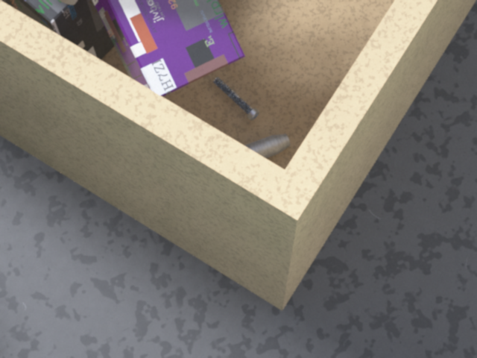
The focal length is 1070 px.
Question: Please tell me whether the point at <114, 13> or the bolt seen at <237, 99> is farther from the camera.
A) the point at <114, 13>
B) the bolt seen at <237, 99>
Answer: B

Question: Estimate the true distance between the bolt seen at <237, 99> and the point at <76, 262>.
A) 60 millimetres
B) 112 millimetres
Answer: B

Question: What depth does the camera see the point at <76, 262> at?
A) 4336 millimetres
B) 1045 millimetres
C) 513 millimetres
D) 2129 millimetres
Answer: C

